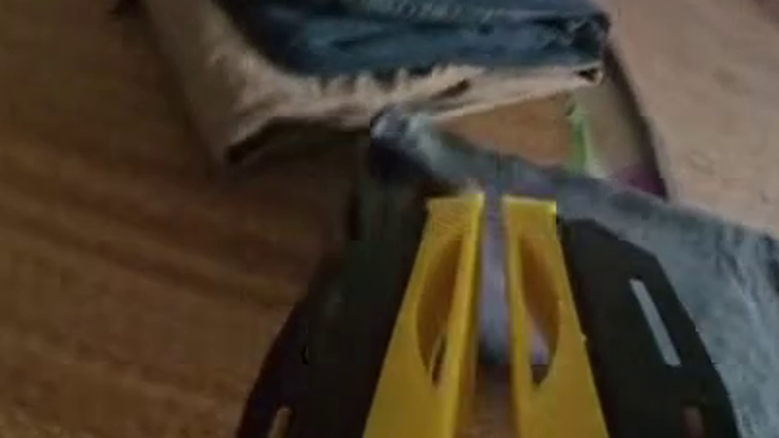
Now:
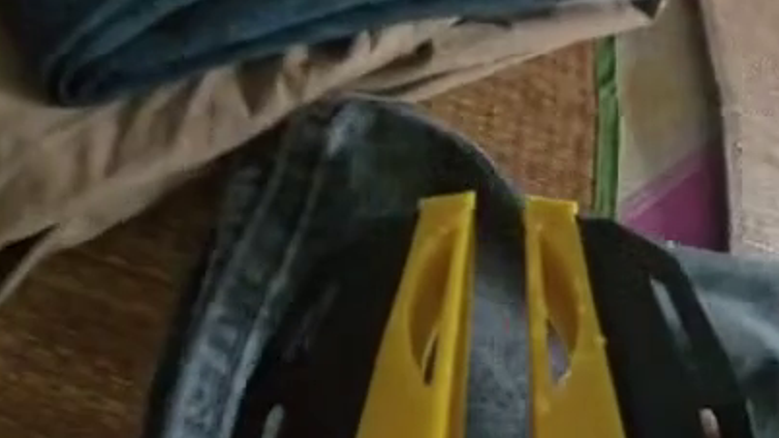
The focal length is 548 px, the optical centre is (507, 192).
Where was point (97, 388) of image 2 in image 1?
[287, 228]
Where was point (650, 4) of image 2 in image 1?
[590, 73]
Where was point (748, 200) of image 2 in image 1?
[679, 188]
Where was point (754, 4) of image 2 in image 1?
[668, 84]
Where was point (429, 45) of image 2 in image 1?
[464, 81]
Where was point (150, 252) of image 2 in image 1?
[316, 168]
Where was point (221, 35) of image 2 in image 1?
[364, 53]
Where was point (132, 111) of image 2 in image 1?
[321, 79]
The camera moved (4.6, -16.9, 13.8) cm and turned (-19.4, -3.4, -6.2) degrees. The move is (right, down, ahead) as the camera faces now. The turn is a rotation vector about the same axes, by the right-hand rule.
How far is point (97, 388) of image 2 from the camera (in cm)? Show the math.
In image 1: (287, 228)
Lens distortion: too large to triangulate
Depth by eye ≈ 16.4 cm
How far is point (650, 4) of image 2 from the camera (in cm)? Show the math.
In image 1: (590, 73)
Lens distortion: too large to triangulate
Depth by eye ≈ 36.2 cm
